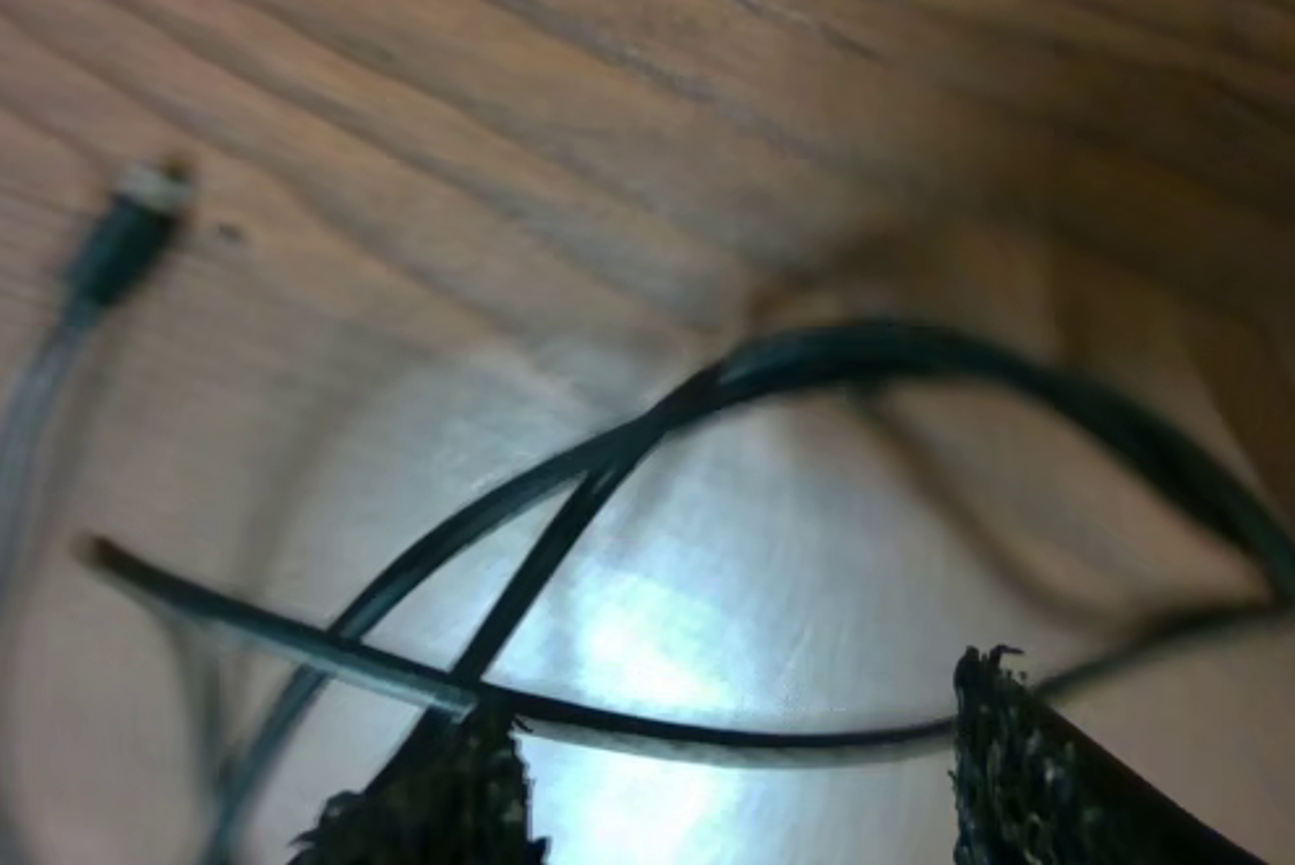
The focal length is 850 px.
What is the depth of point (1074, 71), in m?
0.122
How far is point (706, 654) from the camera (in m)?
0.157
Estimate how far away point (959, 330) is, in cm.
13.4
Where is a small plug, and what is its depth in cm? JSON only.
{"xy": [131, 236], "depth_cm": 15.9}
